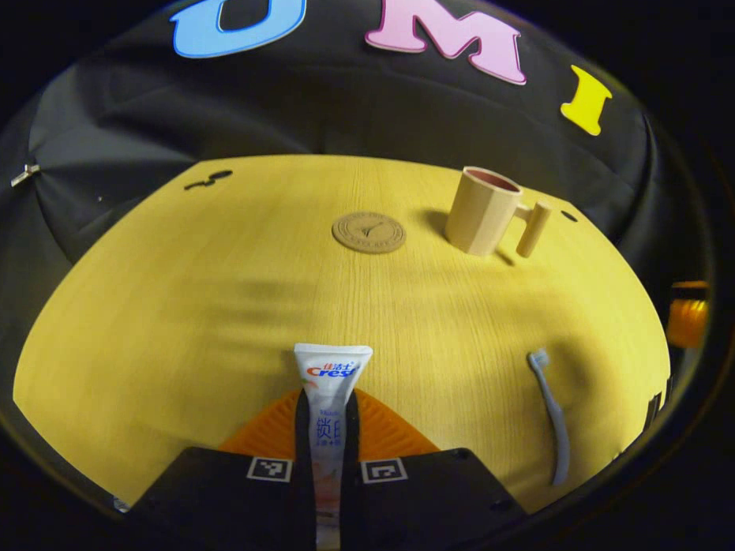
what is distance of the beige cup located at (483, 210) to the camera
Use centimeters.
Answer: Roughly 27.1 centimeters.
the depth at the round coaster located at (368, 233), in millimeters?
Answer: Roughly 315 millimeters.
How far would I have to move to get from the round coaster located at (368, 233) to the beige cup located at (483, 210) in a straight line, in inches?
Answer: Roughly 5.8 inches.
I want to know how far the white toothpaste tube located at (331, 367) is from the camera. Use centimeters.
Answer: Roughly 13.1 centimeters.
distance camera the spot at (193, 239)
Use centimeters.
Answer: Roughly 27.4 centimeters.
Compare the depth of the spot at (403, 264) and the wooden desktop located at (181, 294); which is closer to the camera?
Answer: The wooden desktop located at (181, 294).
